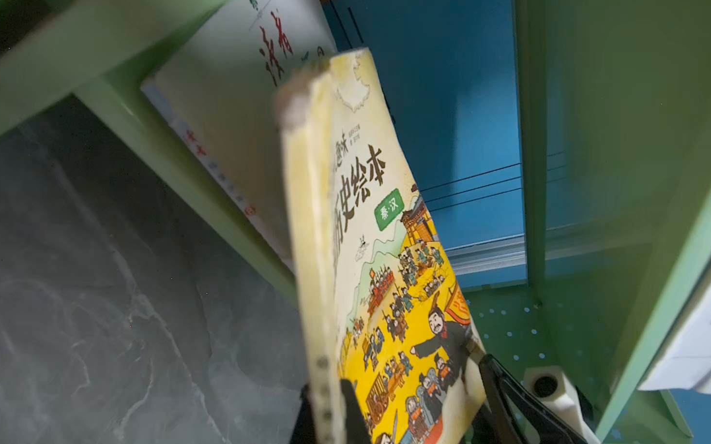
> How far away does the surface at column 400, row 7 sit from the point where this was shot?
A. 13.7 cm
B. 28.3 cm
B
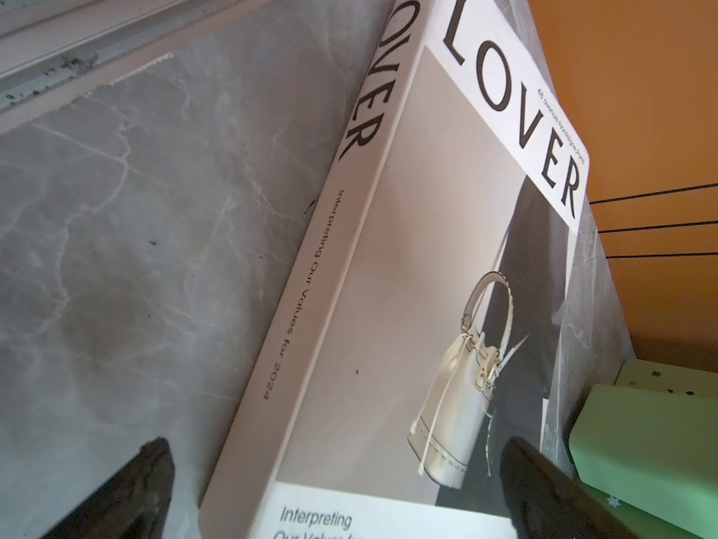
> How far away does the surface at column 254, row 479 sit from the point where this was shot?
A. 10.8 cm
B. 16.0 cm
A
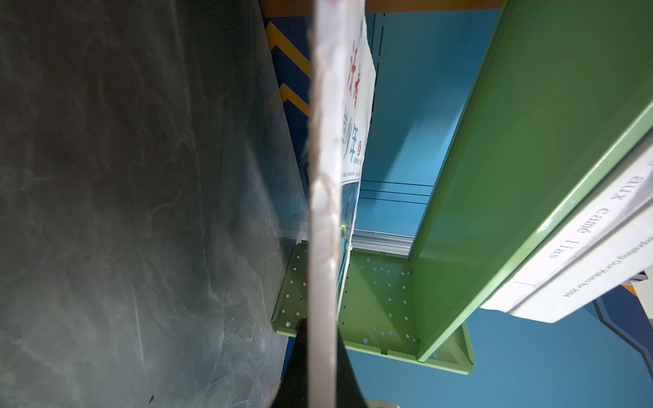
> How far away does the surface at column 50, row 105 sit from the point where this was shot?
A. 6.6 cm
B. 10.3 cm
B
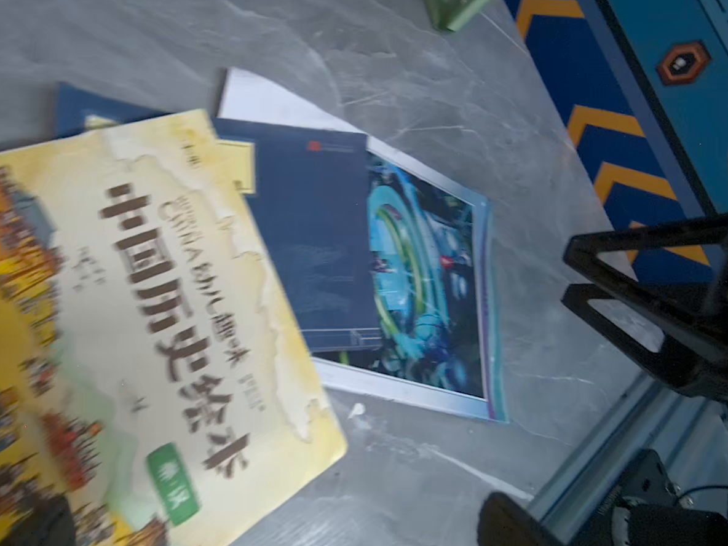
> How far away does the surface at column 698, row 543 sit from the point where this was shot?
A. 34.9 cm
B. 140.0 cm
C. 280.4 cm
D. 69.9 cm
A
